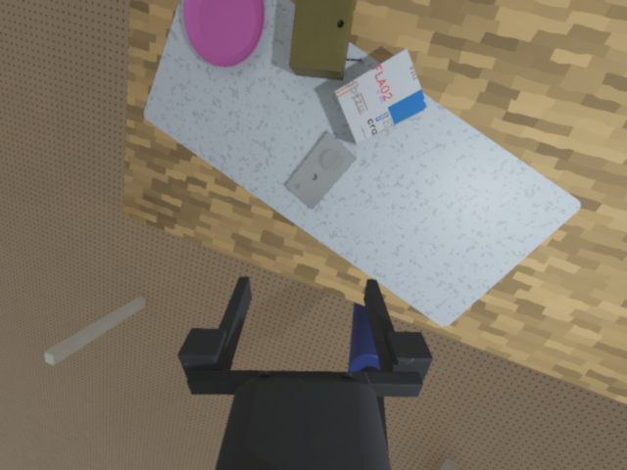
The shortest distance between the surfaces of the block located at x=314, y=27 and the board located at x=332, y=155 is 7 centimeters.
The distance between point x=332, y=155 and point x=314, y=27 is 16 centimeters.
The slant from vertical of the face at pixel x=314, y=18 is 90 degrees.
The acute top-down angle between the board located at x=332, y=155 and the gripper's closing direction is 51 degrees.
